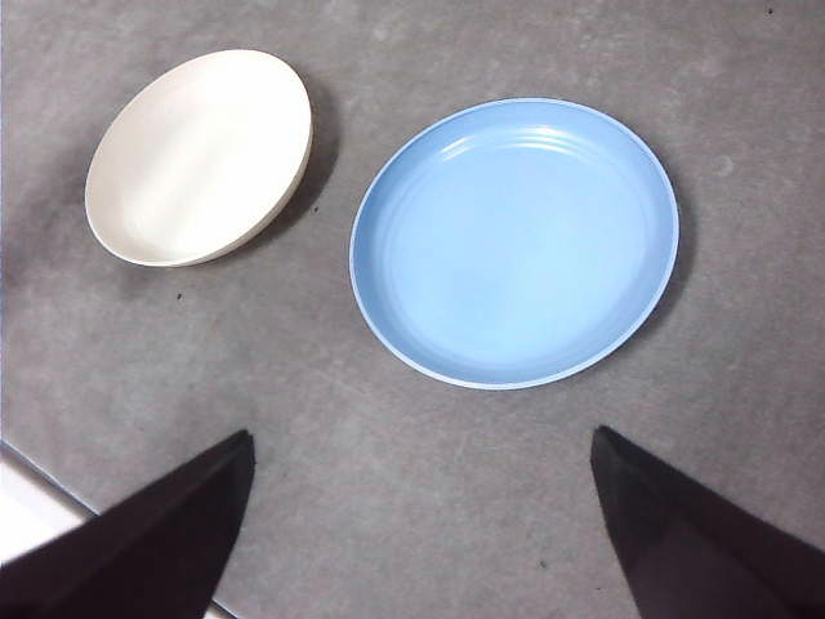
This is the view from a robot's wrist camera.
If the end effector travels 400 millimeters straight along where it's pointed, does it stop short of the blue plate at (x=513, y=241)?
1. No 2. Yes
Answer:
1
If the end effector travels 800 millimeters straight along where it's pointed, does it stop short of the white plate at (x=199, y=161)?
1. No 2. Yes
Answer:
1
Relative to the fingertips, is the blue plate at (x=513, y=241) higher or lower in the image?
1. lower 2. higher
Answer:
2
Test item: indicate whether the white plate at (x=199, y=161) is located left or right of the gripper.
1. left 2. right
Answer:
1
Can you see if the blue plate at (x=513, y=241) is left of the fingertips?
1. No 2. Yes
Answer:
1
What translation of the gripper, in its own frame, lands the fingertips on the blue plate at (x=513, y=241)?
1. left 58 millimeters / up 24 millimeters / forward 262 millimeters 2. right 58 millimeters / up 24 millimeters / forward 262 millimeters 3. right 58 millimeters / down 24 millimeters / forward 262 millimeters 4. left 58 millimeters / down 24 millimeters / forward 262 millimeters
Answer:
3
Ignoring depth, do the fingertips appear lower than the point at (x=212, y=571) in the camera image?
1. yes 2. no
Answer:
2
